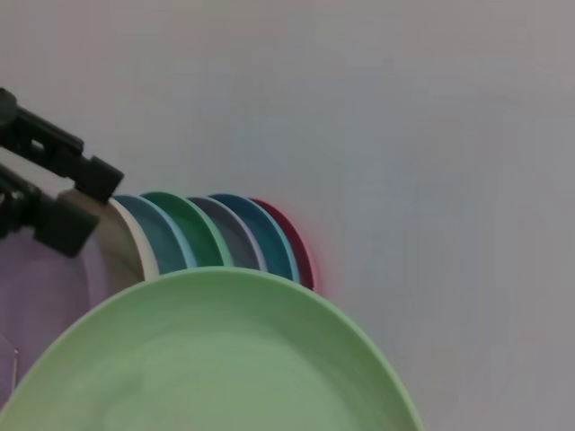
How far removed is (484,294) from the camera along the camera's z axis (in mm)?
427

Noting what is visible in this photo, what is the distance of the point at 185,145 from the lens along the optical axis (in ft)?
1.918

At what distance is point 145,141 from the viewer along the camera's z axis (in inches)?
24.13

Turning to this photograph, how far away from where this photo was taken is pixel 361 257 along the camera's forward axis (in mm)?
483

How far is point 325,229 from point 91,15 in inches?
15.27

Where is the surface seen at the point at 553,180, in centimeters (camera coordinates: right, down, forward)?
(19.1, -2.7, 40.4)

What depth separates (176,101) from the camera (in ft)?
1.927

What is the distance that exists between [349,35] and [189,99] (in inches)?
7.50

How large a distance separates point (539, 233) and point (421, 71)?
159 mm

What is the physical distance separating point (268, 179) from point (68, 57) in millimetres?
321

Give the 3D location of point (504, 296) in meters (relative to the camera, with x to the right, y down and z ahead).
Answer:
(0.161, 0.061, 0.420)

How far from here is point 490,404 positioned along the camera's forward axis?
16.60 inches

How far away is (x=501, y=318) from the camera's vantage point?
0.420m

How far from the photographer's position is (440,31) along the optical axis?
441mm

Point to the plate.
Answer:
(207, 360)
